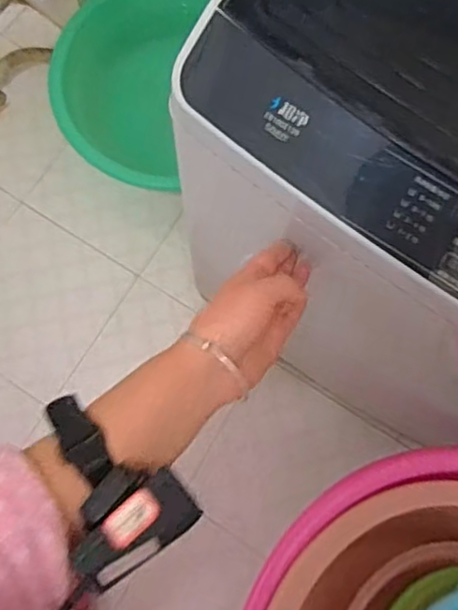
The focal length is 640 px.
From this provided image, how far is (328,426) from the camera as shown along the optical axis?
1.261m

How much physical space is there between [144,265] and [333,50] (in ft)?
3.078

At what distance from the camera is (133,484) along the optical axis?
1.279ft

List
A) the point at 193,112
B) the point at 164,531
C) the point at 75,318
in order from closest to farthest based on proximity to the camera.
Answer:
the point at 164,531 < the point at 193,112 < the point at 75,318

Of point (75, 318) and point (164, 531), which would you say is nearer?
point (164, 531)

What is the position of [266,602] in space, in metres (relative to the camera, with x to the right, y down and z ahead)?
(0.038, 0.286, 0.694)

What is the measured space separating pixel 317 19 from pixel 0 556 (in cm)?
38.2

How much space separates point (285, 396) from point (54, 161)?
679mm

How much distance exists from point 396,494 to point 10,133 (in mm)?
1066

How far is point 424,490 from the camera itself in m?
0.767

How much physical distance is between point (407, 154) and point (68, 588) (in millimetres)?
329

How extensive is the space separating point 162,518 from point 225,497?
79.4cm

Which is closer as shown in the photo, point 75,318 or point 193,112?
point 193,112

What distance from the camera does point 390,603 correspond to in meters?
0.773

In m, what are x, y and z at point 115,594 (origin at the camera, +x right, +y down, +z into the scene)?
(-0.187, 0.467, 1.165)

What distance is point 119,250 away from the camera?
1.325 m

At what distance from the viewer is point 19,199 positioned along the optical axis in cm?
132.5

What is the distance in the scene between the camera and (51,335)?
1344 mm

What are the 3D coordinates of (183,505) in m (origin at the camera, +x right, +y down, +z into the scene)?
(-0.026, 0.109, 0.385)

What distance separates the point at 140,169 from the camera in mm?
1208

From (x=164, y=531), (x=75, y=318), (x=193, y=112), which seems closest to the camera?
(x=164, y=531)

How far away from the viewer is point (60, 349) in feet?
4.428
